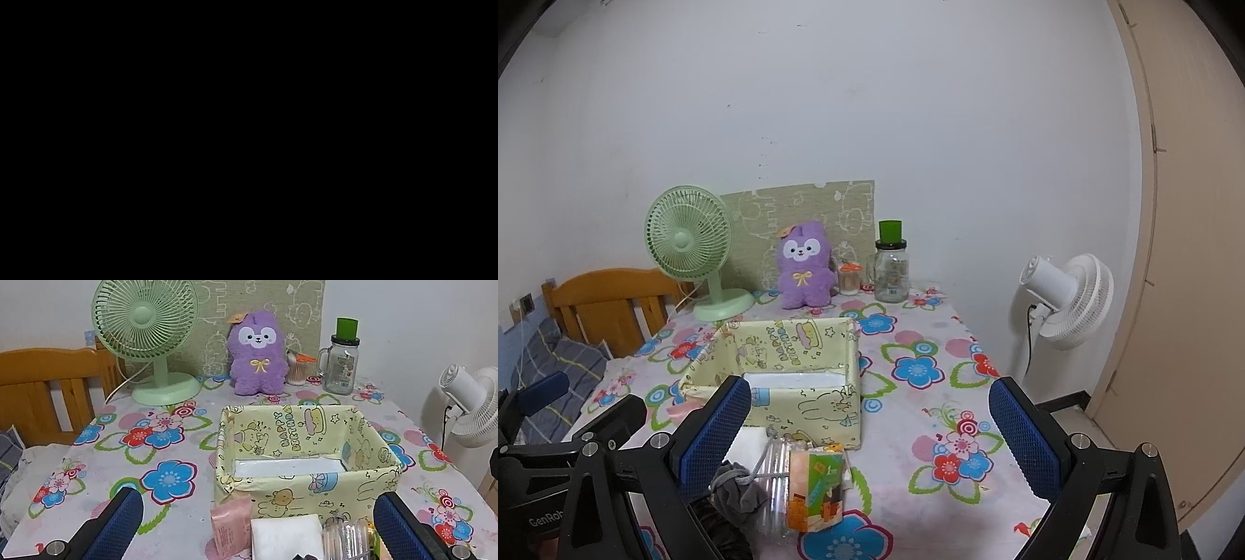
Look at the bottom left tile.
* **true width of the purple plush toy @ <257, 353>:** 133 mm
